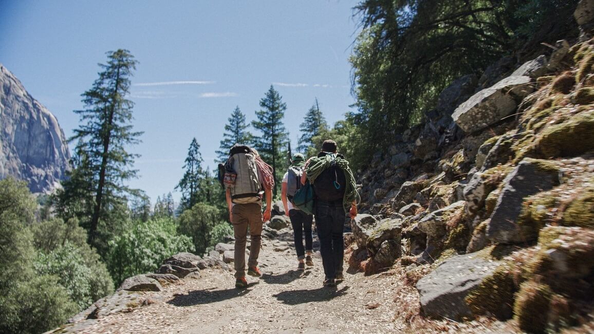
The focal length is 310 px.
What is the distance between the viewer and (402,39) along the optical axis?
37.7ft

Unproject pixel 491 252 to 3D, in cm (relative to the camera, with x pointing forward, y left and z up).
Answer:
(262, -164, -72)

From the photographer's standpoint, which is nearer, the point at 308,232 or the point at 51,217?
the point at 308,232

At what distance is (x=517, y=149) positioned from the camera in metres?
3.50

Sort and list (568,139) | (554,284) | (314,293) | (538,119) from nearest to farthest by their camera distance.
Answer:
(554,284) → (568,139) → (538,119) → (314,293)

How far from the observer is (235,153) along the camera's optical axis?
516cm

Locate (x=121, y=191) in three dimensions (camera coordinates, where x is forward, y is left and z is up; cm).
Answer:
(2616, 1477, -205)

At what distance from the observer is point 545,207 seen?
2.26 m

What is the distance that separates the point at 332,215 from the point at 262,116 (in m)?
34.5

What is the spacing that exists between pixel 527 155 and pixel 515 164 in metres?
0.16

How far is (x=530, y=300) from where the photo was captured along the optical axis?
183 centimetres

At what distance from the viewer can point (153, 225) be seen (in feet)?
70.3

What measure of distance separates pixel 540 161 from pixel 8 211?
86.3 ft

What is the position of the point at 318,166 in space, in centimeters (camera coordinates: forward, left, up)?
(463, -33, 0)

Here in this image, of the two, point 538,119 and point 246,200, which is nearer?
point 538,119

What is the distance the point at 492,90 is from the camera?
17.2ft

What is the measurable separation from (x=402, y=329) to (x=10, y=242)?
24114mm

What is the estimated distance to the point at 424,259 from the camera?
3.88 meters

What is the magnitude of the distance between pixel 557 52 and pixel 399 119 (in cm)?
713

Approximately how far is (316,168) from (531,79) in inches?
145

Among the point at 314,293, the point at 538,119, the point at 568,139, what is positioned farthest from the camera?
the point at 314,293

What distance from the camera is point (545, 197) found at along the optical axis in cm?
235

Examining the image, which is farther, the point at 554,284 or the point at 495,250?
the point at 495,250
